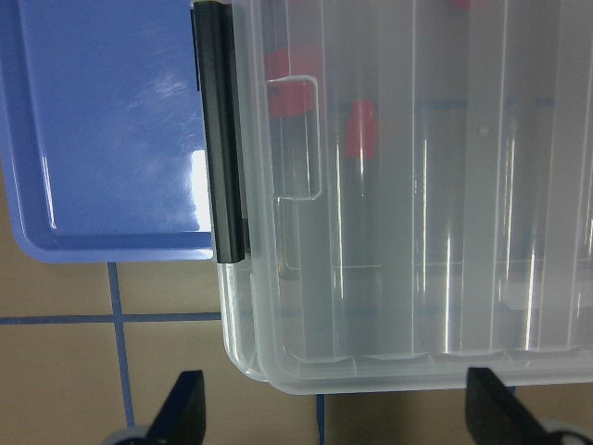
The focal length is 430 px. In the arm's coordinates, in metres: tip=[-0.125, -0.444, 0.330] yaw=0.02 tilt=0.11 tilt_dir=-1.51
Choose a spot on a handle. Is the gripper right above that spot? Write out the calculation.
Handle: at (220, 131)
Where the gripper would land: (308, 212)
Offset right in the picture ≈ -0.063 m
Offset up in the picture ≈ 0.090 m
Picture right, in the arm's axes = (cos(yaw), sin(yaw)) = (cos(0.02), sin(0.02)) = (1.000, 0.020)
Picture up, in the arm's axes = (-sin(yaw), cos(yaw)) = (-0.020, 1.000)
Move = offset right × picture right + offset up × picture up = -0.063 × (1.000, 0.020) + 0.090 × (-0.020, 1.000) = (-0.065, 0.089) m
Target = tip + move = (-0.125, -0.444) + (-0.065, 0.089) = (-0.190, -0.355) m
Distance to move = √((-0.065)² + 0.089²) = 0.110 m
Lined up (within 0.02 m)? 0.110 ≥ 0.02, so no
